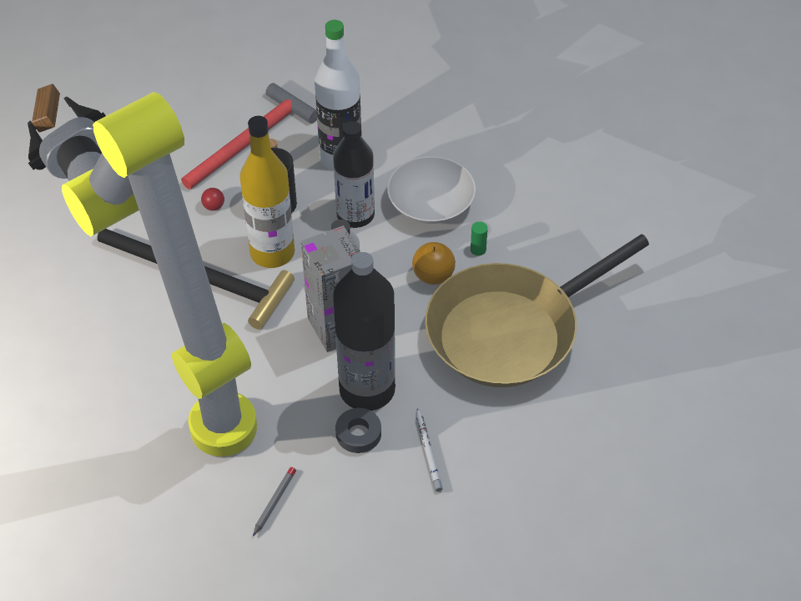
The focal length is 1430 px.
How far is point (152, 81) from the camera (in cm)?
267.3
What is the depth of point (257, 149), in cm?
220.4
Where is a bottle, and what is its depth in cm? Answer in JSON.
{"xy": [266, 200], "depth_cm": 226.2}
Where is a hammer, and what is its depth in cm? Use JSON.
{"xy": [215, 278], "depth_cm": 234.8}
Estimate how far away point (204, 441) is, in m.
2.141
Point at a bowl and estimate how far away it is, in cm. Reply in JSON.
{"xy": [431, 189], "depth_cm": 249.5}
